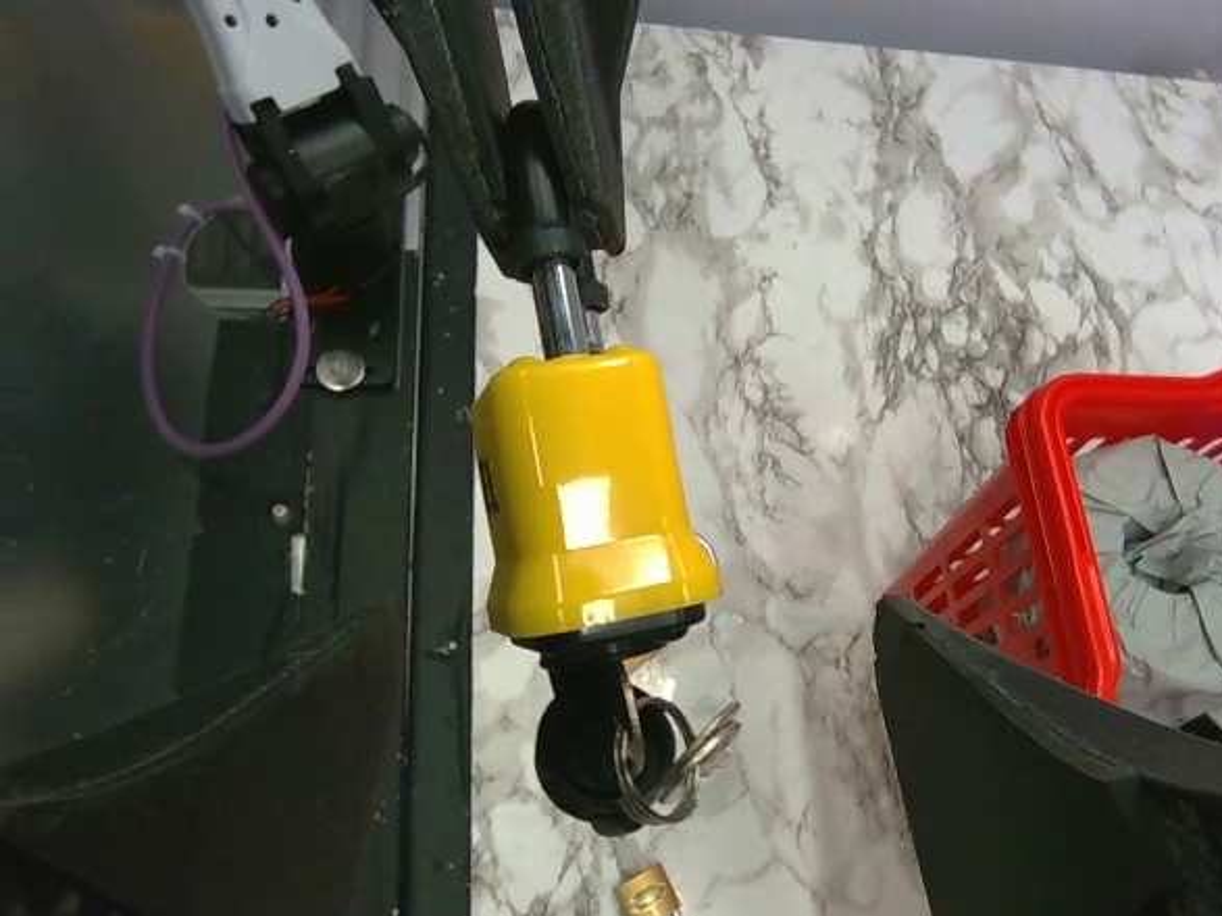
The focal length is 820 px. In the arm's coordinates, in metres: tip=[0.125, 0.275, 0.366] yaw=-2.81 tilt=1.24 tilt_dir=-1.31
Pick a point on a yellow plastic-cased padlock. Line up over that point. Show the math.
Yellow plastic-cased padlock: pixel (594, 540)
Going straight down, the gripper lands at: (638, 612)
Offset right in the image ~ -0.013 m
Offset up in the image ~ -0.003 m
Image right, in the arm's axes = (cos(yaw), sin(yaw)) = (cos(-2.81), sin(-2.81)) = (-0.946, -0.326)
Image up, in the arm's axes = (-sin(yaw), cos(yaw)) = (0.326, -0.946)
Move = offset right * image right + offset up * image up = -0.013 * (-0.946, -0.326) + (-0.003) * (0.326, -0.946) = (0.011, 0.007) m
Target = tip + move = (0.125, 0.275) + (0.011, 0.007) = (0.136, 0.282) m
Length of the move = sqrt(0.011**2 + 0.007**2) = 0.013 m
Lined up before the move (within 0.02 m)? 0.013 < 0.02, so yes
